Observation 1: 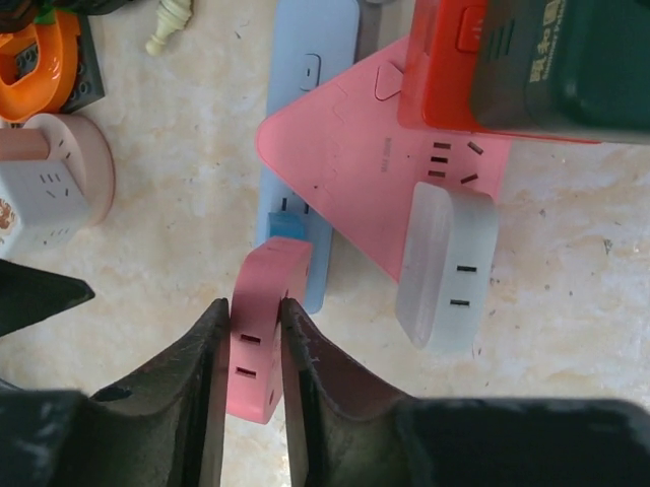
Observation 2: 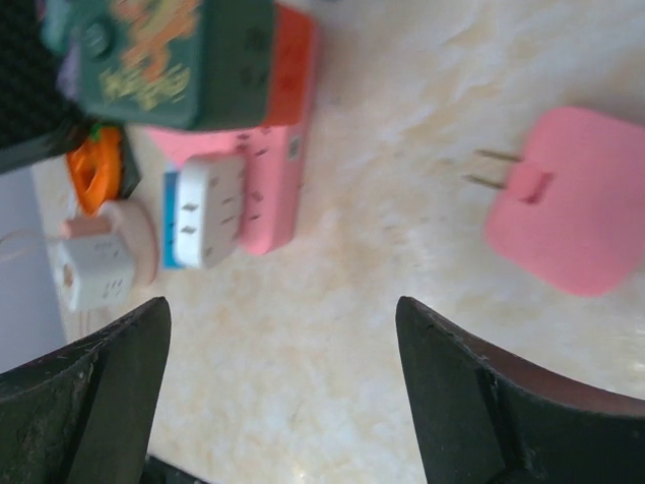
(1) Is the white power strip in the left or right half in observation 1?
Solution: Right.
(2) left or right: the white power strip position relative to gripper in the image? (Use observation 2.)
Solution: Left.
